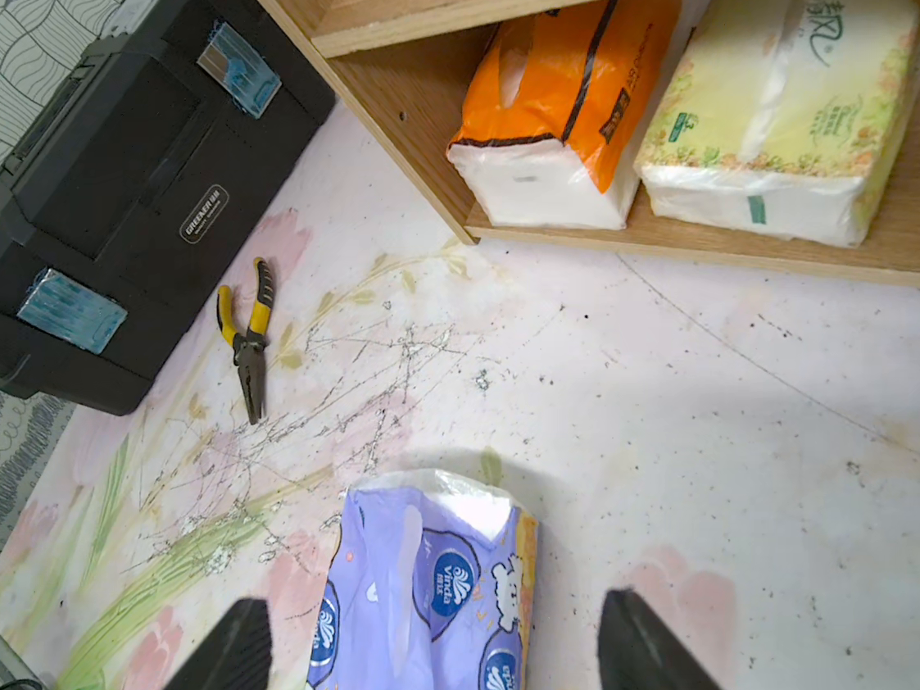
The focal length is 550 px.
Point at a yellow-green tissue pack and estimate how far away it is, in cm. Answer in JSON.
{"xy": [777, 127], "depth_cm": 22.9}
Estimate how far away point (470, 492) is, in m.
0.265
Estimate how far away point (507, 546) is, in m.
0.243
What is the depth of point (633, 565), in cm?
24.5
